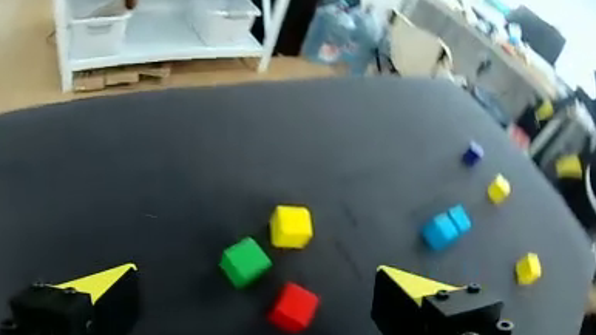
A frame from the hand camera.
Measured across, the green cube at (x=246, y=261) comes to 1.5 inches.
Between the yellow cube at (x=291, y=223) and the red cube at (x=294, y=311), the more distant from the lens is the yellow cube.
